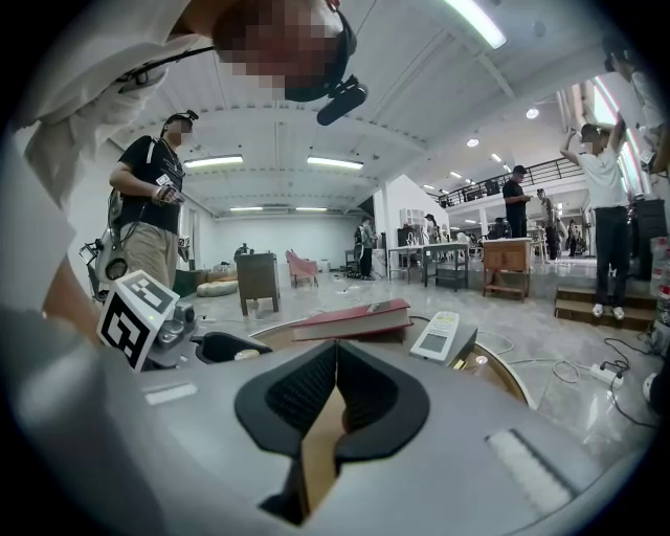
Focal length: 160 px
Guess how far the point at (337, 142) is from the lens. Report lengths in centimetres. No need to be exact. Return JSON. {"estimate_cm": 263}
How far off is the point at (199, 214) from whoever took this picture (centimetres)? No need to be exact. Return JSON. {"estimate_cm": 422}
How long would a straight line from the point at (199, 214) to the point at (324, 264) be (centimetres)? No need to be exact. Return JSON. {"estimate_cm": 470}
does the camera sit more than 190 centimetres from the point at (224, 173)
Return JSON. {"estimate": true}
